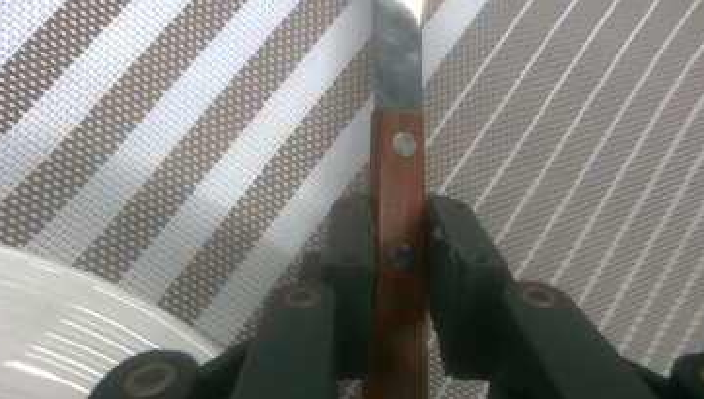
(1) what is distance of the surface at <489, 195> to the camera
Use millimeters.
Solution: Approximately 144 millimeters
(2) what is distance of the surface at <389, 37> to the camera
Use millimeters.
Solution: Approximately 94 millimeters
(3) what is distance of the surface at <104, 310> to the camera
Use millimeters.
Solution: Approximately 85 millimeters
